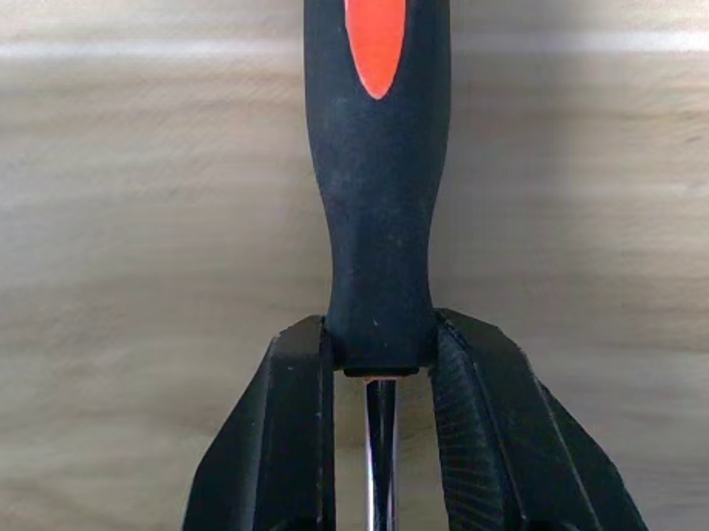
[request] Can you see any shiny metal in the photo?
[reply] Yes, a shiny metal shaft.
[request] Can you tell how far the slim screwdriver @ (375, 139) is from the camera? A rough figure will do. Reply in plain English.
[reply] The depth is 9 centimetres.
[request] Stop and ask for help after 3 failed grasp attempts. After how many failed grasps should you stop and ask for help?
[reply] 3 failed attempts
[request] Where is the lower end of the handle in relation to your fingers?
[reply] The lower end of the handle is between my two gripper fingers.
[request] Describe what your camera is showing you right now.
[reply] A tool that looks like a screwdriver, with a black and orange handle and a shiny metal shaft, is in the middle of the view. My two black gripper fingers are on either side of its lower handle. Behind it is a pale, streaky surface that looks like wood grain.
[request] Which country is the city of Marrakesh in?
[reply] Marrakesh is in Morocco.
